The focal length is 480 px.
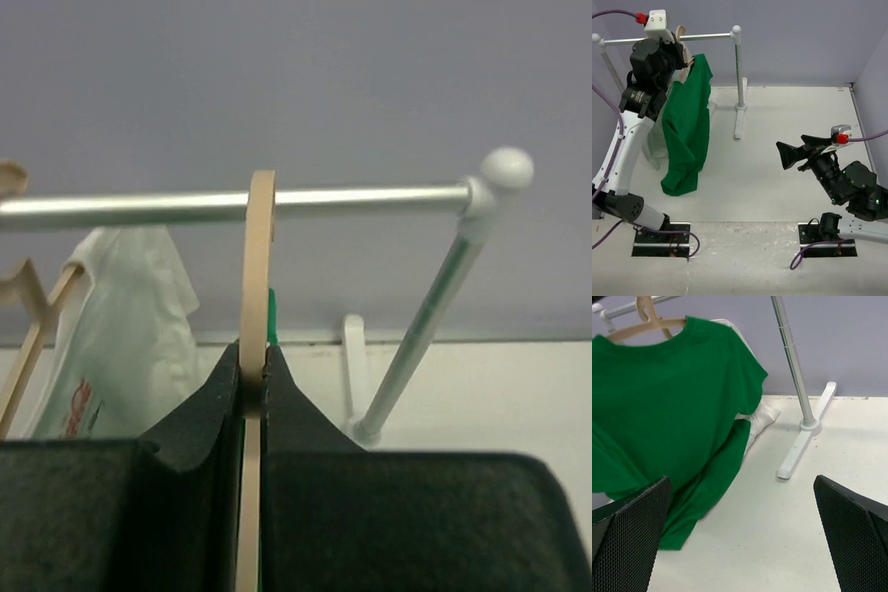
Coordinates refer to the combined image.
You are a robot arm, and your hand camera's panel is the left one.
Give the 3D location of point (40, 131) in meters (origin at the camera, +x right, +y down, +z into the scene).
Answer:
(-0.243, -0.156, 0.444)

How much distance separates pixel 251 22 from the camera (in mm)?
392

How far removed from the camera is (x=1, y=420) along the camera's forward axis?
27.6 centimetres

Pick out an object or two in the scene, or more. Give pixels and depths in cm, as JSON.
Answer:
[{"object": "white t-shirt", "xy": [116, 321], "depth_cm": 43.2}, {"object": "metal rail", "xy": [368, 201], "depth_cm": 28.8}]

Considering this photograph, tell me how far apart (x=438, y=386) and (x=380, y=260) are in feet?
0.683

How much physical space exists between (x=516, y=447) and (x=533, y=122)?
16.37 inches

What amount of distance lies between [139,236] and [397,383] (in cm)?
29.6

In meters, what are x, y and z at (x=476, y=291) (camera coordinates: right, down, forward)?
(0.266, -0.006, 0.720)

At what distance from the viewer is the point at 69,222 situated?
0.837ft

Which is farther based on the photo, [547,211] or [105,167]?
[547,211]

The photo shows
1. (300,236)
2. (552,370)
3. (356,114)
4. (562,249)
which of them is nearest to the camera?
(356,114)

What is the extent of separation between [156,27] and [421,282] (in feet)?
1.537

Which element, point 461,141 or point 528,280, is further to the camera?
point 528,280

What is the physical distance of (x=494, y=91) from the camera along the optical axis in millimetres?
471

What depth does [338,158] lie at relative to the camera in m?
0.508

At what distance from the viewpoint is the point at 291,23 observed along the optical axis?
397 mm

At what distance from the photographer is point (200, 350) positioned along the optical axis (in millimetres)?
681

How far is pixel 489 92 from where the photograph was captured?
0.472m
